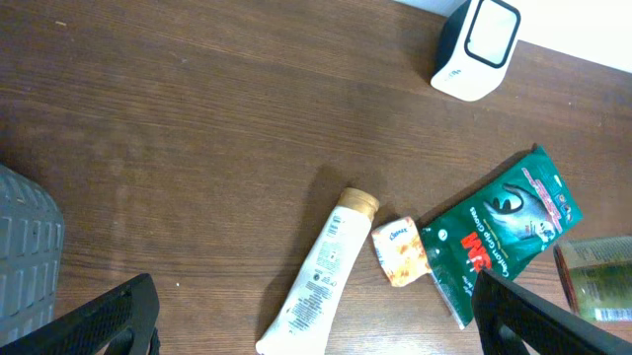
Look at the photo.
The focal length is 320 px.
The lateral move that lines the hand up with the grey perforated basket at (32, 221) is 7.9in left.
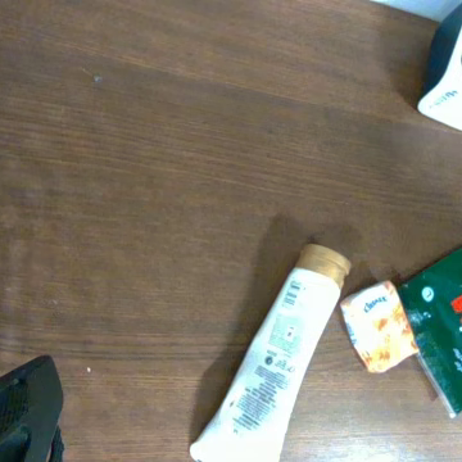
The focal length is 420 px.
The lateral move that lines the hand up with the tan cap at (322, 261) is 1.9in right.
